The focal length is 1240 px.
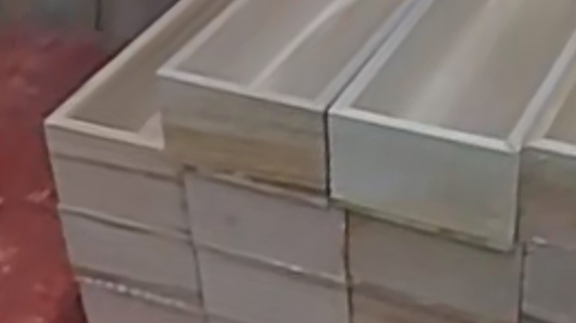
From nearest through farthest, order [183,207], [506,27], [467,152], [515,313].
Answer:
[467,152] → [515,313] → [183,207] → [506,27]

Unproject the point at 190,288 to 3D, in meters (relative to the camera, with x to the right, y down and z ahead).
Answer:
(-0.062, 0.081, 0.790)

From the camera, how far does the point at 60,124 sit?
30.40 inches

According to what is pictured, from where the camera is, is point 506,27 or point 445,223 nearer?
point 445,223

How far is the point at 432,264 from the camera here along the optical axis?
67.9cm

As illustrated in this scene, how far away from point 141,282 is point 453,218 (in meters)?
0.250

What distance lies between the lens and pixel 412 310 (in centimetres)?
71.1

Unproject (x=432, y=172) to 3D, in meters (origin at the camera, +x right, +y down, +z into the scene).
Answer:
(0.072, 0.005, 0.624)

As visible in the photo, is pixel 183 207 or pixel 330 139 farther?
pixel 183 207

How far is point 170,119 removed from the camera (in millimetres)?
708

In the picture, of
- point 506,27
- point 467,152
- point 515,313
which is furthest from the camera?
point 506,27

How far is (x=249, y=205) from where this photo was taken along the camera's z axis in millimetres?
716

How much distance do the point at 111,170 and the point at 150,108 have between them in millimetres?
65

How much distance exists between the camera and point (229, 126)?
68.0 cm

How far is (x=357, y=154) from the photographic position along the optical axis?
2.116 ft

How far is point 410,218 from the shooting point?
2.157 feet

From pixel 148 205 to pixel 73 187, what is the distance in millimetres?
63

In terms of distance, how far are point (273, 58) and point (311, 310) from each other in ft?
0.554

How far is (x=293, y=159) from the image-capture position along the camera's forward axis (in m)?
0.669

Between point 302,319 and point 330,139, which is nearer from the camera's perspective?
point 330,139

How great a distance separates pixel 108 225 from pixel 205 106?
0.148m

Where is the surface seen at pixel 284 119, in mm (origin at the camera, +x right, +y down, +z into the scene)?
(-2, -22, 654)

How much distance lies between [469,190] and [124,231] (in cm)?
25.8
